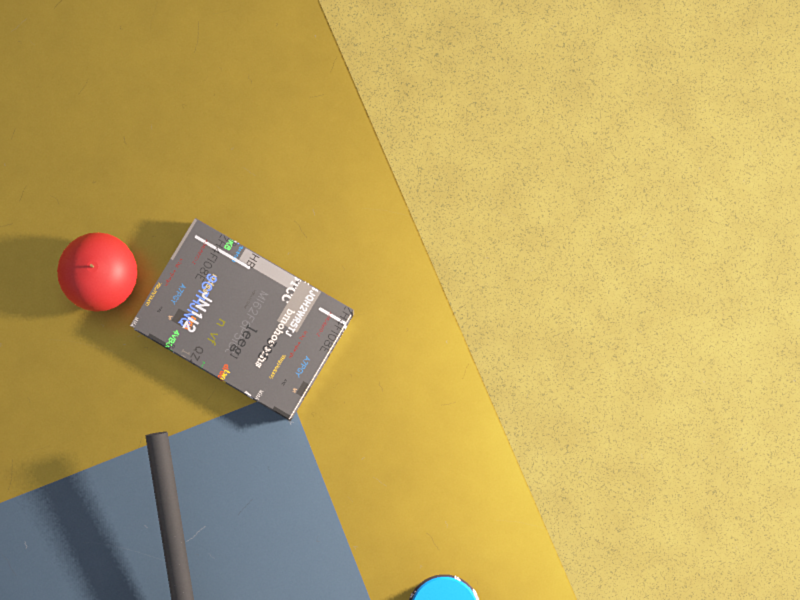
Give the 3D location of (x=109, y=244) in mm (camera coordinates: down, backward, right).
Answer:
(-54, -2347, -285)

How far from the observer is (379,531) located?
2372 mm

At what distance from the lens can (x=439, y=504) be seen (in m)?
2.38

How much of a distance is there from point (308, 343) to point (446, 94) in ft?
3.15

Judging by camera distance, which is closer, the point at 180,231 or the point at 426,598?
the point at 426,598

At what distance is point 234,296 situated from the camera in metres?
2.37

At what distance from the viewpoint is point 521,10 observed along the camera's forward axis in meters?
3.27

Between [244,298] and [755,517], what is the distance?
1.06 metres

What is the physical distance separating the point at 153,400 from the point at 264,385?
11.9 cm

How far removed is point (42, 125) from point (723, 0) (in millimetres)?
1190

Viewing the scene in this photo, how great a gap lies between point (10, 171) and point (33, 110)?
67 mm

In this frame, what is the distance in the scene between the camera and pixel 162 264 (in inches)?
94.78

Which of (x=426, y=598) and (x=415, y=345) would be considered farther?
(x=415, y=345)

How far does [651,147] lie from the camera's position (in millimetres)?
3244

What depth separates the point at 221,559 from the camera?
7.767 ft

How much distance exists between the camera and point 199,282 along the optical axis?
2370 millimetres

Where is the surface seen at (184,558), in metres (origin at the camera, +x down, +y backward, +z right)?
(0.251, -2.319, -0.209)

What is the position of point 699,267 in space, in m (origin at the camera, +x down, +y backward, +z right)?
(-0.044, -3.222, 0.404)

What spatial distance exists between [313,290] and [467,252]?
87.6 centimetres

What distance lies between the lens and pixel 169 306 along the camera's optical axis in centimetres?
236.7
